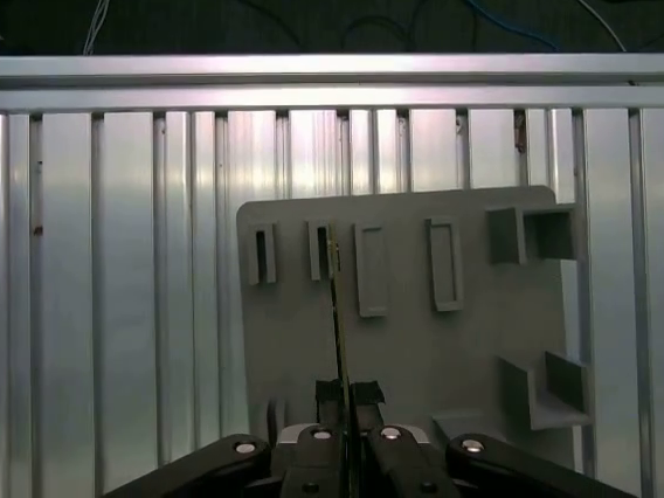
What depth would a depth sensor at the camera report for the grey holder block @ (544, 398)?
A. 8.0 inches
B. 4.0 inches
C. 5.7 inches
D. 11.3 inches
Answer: D. 11.3 inches
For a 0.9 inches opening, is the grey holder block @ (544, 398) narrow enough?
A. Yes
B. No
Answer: B. No
